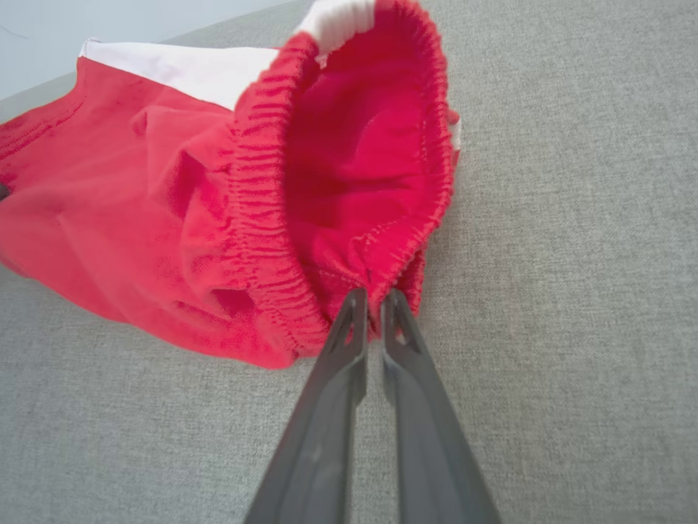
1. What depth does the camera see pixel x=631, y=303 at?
4.2 inches or so.
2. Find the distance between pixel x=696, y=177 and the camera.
It's 4.5 inches away.
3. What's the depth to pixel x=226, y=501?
Its depth is about 5.0 inches.
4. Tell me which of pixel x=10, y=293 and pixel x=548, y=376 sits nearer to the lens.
That would be pixel x=548, y=376.
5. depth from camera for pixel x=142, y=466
It's about 5.7 inches away.
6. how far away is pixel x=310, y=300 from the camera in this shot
Maybe 4.0 inches.
